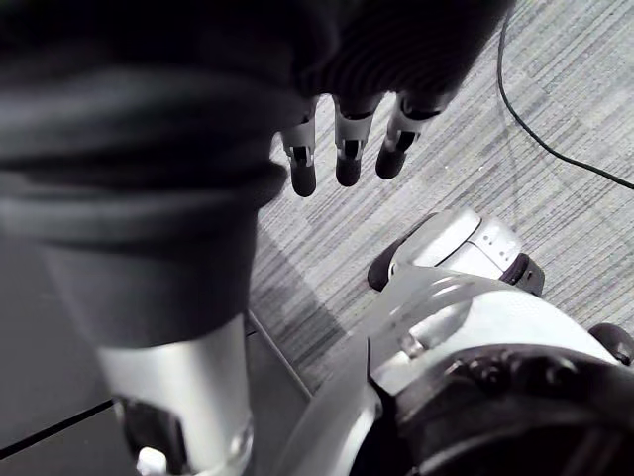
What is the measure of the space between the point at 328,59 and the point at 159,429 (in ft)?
0.31

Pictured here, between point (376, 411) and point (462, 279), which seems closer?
point (376, 411)

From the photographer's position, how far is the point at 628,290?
1.666 feet

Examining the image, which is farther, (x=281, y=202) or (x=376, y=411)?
(x=281, y=202)

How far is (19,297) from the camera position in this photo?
25.5 centimetres

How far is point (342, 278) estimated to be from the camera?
26.11 inches

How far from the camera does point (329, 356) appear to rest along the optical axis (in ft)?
2.18

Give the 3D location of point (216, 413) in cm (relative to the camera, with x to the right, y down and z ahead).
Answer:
(-2.4, 4.2, 7.8)

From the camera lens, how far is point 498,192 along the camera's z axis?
1.873 feet

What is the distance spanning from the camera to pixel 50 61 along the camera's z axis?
0.04 m

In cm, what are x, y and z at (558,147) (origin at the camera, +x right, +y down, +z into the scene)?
(45.4, -18.6, 53.9)

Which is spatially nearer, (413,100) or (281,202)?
(413,100)

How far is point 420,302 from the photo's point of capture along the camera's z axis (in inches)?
6.78

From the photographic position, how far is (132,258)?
5.6 centimetres

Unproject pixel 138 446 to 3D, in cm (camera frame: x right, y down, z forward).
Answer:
(-4.5, 5.2, 7.8)

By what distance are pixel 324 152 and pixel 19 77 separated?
65.9 centimetres

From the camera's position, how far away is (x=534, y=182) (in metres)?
0.55

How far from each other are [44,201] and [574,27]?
0.80 meters

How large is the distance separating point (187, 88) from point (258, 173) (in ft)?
0.07

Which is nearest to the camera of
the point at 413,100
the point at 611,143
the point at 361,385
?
the point at 413,100

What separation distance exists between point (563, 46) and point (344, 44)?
0.72m

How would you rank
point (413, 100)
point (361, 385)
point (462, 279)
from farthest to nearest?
point (462, 279) > point (361, 385) > point (413, 100)

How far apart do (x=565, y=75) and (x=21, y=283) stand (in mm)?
837
